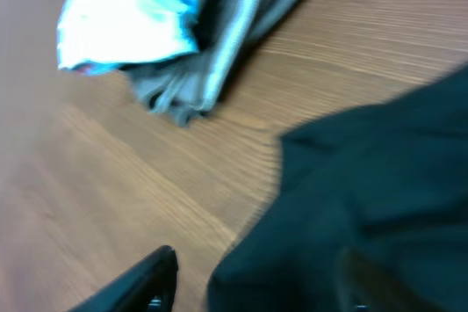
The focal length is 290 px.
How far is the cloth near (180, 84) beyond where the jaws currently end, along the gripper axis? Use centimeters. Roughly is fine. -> 27 cm
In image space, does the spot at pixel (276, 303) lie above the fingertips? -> no
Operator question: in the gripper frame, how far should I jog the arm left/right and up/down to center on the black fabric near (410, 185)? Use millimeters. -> right by 129 mm, then down by 50 mm
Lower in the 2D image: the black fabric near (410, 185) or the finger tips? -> the finger tips
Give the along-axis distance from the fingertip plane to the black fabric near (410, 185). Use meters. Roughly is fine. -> 0.14 m
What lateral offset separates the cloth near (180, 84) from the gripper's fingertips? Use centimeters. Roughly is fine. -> left by 9 cm
